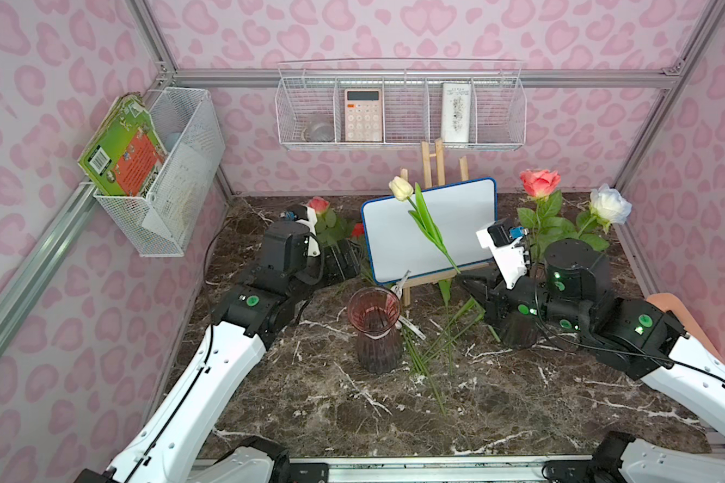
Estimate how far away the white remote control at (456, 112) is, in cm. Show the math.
True size ~ 13.6 cm
Endpoints: (456, 82), (456, 143)
Size in pixels = 143 - 82 = 61 px
Focal length ~ 410 px
Depth = focal length * true size / size in pixels = 410 * 13.6 / 61 = 91.4 cm
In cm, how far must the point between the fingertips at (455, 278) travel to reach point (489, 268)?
6.5
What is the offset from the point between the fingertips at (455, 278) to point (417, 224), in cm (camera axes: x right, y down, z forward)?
-6.0, -8.7, 2.9
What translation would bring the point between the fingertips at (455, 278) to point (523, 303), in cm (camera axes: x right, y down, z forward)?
7.9, 2.1, -9.5
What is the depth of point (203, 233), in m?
1.155
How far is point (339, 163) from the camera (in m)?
1.194
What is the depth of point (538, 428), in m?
0.813
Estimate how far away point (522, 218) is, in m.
0.762
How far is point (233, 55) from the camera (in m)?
0.949
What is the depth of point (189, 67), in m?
0.963
